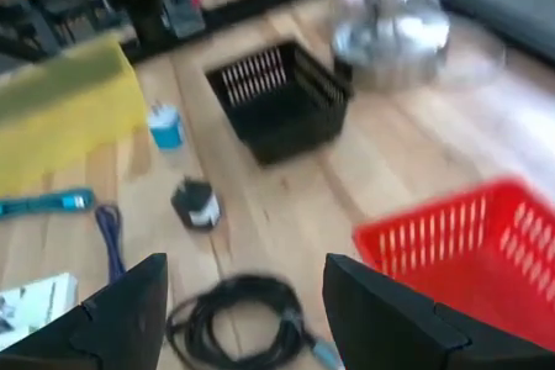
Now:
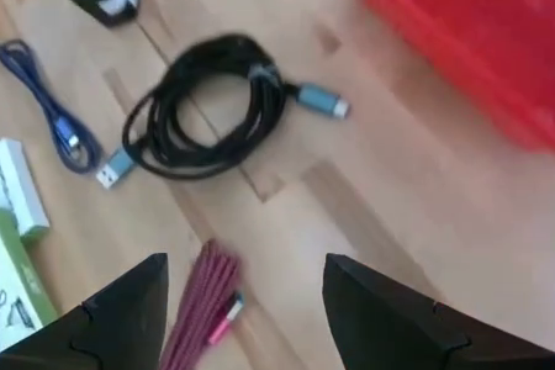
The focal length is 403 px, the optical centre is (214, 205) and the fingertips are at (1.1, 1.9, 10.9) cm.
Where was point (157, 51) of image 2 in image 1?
[216, 262]
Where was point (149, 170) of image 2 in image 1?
[176, 353]
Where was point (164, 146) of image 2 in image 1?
[196, 340]
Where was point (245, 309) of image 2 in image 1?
out of view
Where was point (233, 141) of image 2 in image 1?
[254, 363]
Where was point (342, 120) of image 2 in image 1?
out of view
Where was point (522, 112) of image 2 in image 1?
out of view
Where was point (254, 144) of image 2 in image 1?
out of view
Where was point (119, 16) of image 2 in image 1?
[198, 226]
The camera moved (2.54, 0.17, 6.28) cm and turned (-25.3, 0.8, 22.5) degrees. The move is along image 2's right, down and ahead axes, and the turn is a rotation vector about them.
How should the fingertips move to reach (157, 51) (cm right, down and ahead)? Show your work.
Same point in image 1: (216, 262)
Lens distortion: small
With the camera's turn undone = (216, 262) rotated by (25.3, -0.8, -22.5) degrees = (197, 80)
Shift in x = 197 - 157 = 40 px
Pixels from centre = 197 - 214 = -17 px
Depth = (focal length * move right - pixels from centre * move ahead) / shift = (403 * 2.54 - (-17) * 6.28) / 40 = (1023.62 - (-106.76)) / 40 = 1130.38 / 40 = 28.3 cm
Right of the camera ≈ -4.1 cm
Down from the camera ≈ -10.9 cm
Offset = (right, down, depth) - fingertips = (-4.1, -10.9, 28.3) - (1.1, 1.9, 10.9) = (-5.2, -12.8, 17.4) cm
Between the fingers? no
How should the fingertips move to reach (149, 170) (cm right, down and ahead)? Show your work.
Same point in image 1: (176, 353)
Lens distortion: small
With the camera's turn undone = (176, 353) rotated by (25.3, -0.8, -22.5) degrees = (195, 177)
Shift in x = 195 - 149 = 46 px
Pixels from centre = 195 - 214 = -19 px
Depth = (focal length * move right - pixels from centre * move ahead) / shift = (403 * 2.54 - (-19) * 6.28) / 46 = (1023.62 - (-119.32)) / 46 = 1142.94 / 46 = 24.8 cm
Right of the camera = (x - centre x) * depth / focal length = (149 - 214) * 24.8 / 403 = -4.0 cm
Down from the camera = (y - centre y) * depth / focal length = (170 - 205) * 24.8 / 403 = -2.2 cm
Offset = (right, down, depth) - fingertips = (-4.0, -2.2, 24.8) - (1.1, 1.9, 10.9) = (-5.1, -4.1, 13.9) cm
Between the fingers? no
